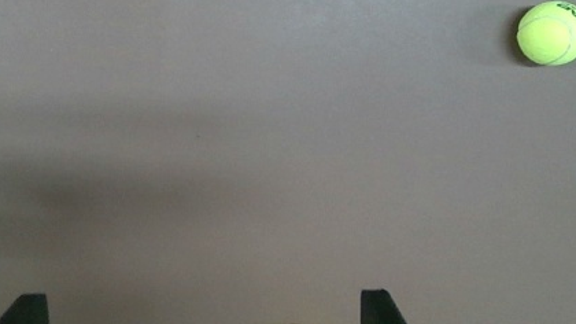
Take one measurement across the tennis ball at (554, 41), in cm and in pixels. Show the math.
Actual span ≈ 6.4 cm
Edge pixels: (554, 2), (554, 65)
Span in pixels = 65 - 2 = 63 px
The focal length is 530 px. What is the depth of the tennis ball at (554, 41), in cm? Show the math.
Depth = focal length × actual span / span in pixels = 530 × 6.4 / 63 = 53.8 cm
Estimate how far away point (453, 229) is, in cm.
61.7
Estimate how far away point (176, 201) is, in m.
0.626
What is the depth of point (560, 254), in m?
0.615
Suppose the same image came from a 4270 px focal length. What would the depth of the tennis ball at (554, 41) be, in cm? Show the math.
Depth = focal length × actual span / span in pixels = 4270 × 6.4 / 63 = 433.8 cm
